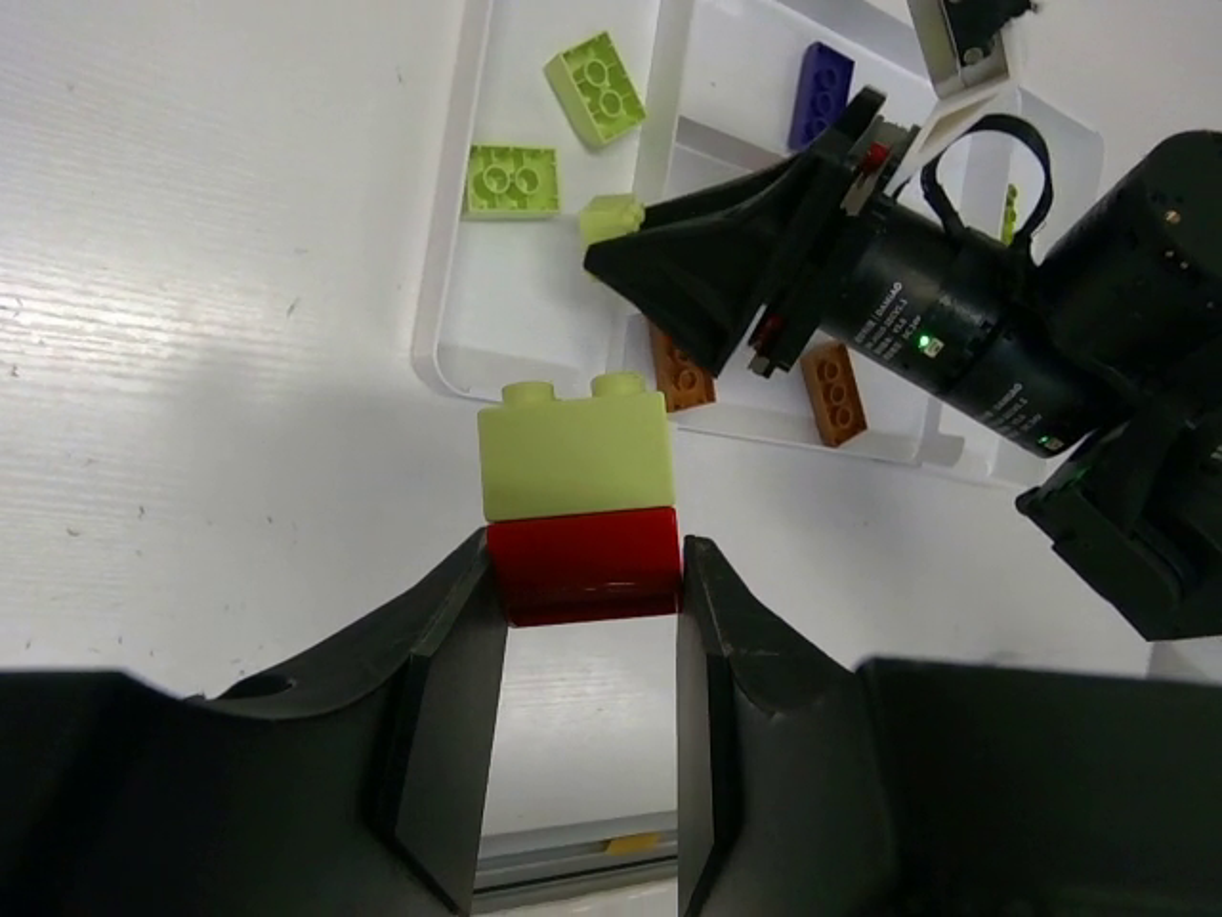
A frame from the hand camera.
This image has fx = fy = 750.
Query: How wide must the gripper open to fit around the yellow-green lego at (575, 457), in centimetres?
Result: 2
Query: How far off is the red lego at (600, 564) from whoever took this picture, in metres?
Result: 0.13
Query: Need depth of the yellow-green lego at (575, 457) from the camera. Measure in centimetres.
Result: 13
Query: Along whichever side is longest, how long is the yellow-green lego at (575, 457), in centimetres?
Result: 3
